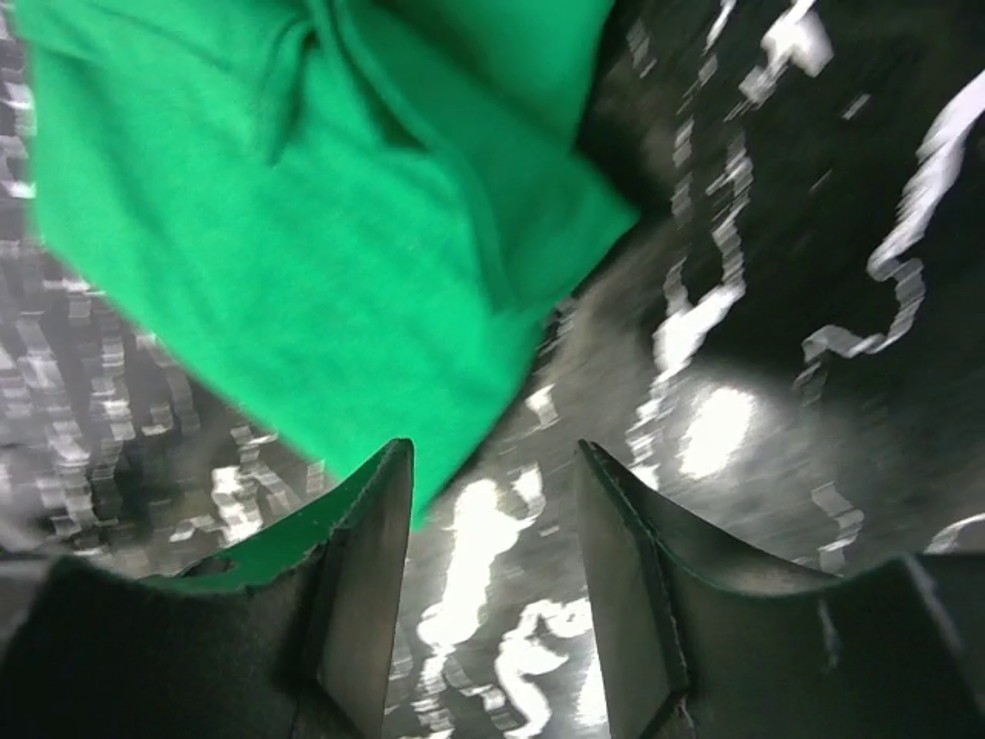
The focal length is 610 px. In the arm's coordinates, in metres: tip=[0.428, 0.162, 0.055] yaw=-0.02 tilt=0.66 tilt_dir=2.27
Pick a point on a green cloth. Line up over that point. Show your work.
Green cloth: pixel (336, 196)
Going straight down, the gripper lands at: (562, 386)
Offset right in the image ≈ -0.069 m
Offset up in the image ≈ 0.057 m
Image right, in the arm's axes = (cos(yaw), sin(yaw)) = (cos(-0.02), sin(-0.02)) = (1.000, -0.020)
Image up, in the arm's axes = (-sin(yaw), cos(yaw)) = (0.020, 1.000)
Move = offset right * image right + offset up * image up = -0.069 * (1.000, -0.020) + 0.057 * (0.020, 1.000) = (-0.068, 0.058) m
Goal = tip + move = (0.428, 0.162) + (-0.068, 0.058) = (0.360, 0.220) m
Length of the move = sqrt((-0.068)^2 + 0.058^2) = 0.089 m
Lined up before the move (within 0.02 m)? 0.089 >= 0.02, so no
